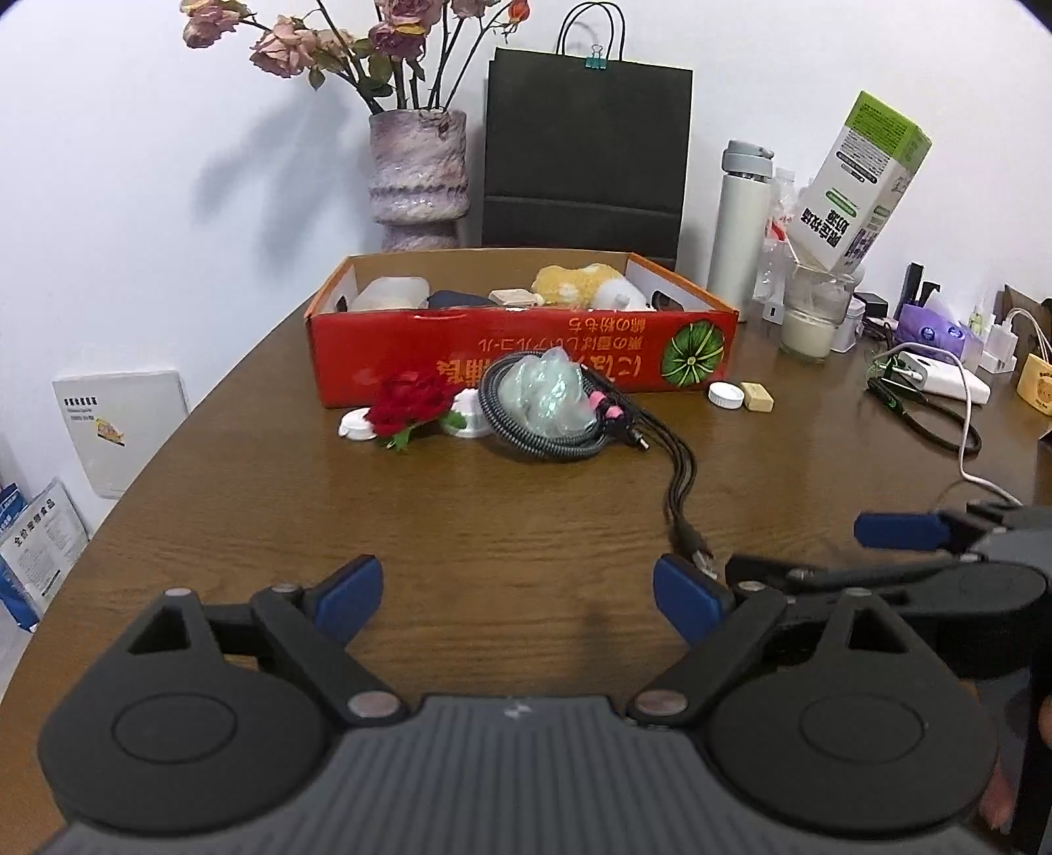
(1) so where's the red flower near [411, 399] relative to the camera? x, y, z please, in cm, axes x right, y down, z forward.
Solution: (-6.6, -2.4, 29.1)
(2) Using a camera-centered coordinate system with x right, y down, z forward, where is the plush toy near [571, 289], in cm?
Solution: (5.3, -15.5, 49.0)
